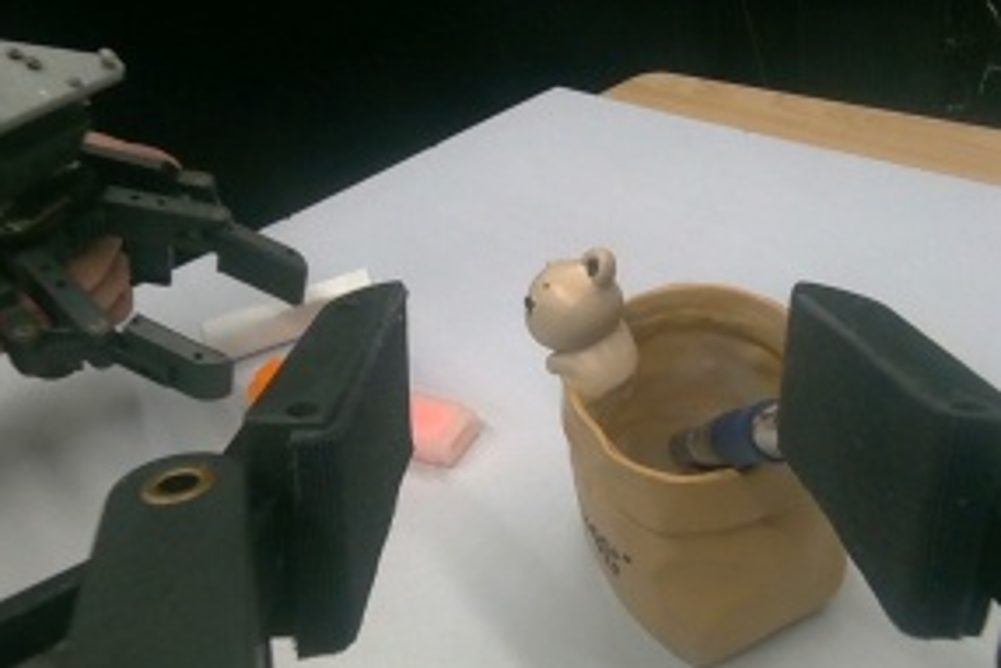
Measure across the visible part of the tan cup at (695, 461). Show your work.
Physical size ≈ 9.9 cm
Edges: (654, 290), (741, 647)
Size in pixels = √((741 − 654)² + (647 − 290)²) = 367 px
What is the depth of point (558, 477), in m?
0.279
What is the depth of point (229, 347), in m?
0.383
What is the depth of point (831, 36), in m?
1.390
